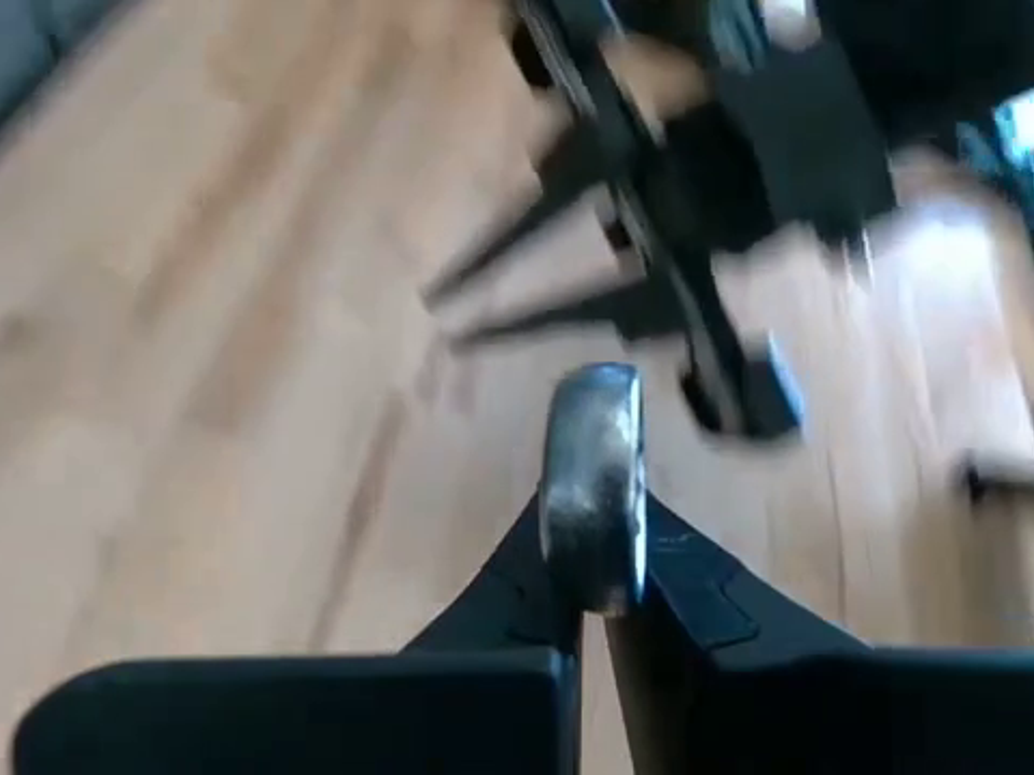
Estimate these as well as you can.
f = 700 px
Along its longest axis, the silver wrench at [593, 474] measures one inch.
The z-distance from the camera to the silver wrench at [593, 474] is three inches.
